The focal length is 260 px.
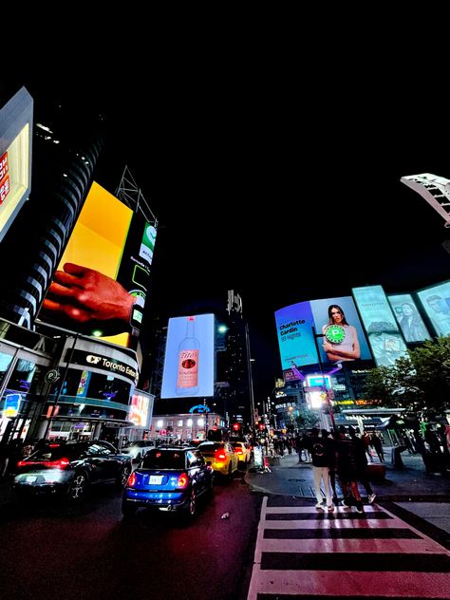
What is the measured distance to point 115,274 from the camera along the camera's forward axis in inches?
1340

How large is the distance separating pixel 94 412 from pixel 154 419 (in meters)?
49.3

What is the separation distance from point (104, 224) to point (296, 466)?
34534 mm

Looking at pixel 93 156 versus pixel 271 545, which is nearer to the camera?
pixel 271 545

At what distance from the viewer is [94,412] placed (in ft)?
100

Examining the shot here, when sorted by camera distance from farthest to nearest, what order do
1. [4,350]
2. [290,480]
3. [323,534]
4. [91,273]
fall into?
[91,273] > [4,350] > [290,480] > [323,534]

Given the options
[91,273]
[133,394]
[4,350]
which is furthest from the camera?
[133,394]

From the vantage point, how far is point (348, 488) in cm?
712

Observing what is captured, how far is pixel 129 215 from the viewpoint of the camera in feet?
125

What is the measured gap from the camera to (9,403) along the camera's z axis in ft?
53.1

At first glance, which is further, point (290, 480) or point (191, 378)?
point (191, 378)

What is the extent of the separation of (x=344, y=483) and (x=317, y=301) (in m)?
61.6

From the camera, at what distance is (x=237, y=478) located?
1364cm

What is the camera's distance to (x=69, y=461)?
812cm

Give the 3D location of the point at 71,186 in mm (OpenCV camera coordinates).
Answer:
(-30269, -22397, 50406)

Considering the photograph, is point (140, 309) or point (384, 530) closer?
point (384, 530)

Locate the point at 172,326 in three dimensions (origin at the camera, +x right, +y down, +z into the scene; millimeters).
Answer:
(-12524, 6206, 60688)

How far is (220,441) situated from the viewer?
43.9ft

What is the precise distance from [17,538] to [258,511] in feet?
18.2

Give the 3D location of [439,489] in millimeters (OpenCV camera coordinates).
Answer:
(6976, 6172, 8320)

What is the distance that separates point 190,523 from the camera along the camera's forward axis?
617 cm

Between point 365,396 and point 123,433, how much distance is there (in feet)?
113

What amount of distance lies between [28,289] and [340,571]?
55.3 meters
